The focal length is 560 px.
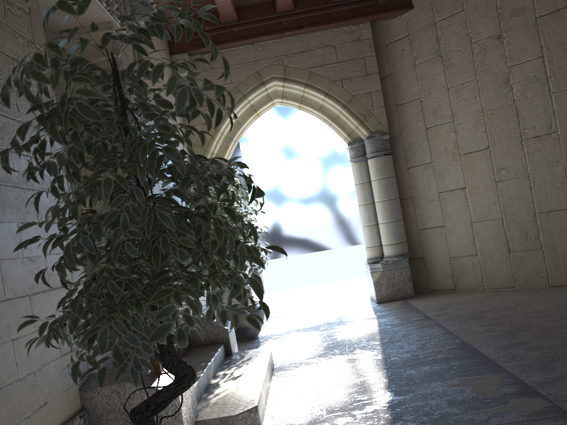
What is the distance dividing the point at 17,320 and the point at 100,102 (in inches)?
92.5

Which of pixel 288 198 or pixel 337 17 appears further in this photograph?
pixel 288 198

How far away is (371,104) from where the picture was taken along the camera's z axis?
5.93m

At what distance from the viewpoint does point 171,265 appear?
62.5 inches

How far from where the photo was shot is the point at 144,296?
144 cm

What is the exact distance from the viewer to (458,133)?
5.59 meters

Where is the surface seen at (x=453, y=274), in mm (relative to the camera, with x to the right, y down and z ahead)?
(1752, 636, 5765)

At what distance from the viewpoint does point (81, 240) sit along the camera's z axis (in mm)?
1409

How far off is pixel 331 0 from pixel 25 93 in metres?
4.98

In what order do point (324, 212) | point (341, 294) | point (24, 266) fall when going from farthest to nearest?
1. point (324, 212)
2. point (341, 294)
3. point (24, 266)

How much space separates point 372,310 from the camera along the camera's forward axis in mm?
5453

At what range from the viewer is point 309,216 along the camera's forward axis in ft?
25.5

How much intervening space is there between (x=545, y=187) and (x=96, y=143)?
445cm

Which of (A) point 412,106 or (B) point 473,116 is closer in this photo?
(B) point 473,116

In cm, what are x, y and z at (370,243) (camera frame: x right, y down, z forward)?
(94, 34, 604)

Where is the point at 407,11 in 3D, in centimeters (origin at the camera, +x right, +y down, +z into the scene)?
(128, -207, 587)

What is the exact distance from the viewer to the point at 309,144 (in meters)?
7.82

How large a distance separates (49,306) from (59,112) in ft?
3.49

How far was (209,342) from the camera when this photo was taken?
3.87 meters

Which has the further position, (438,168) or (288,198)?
(288,198)

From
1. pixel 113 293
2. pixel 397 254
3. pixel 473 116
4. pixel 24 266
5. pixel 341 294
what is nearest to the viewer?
pixel 113 293

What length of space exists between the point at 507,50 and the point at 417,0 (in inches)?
44.6

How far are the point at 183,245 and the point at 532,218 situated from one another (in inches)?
174
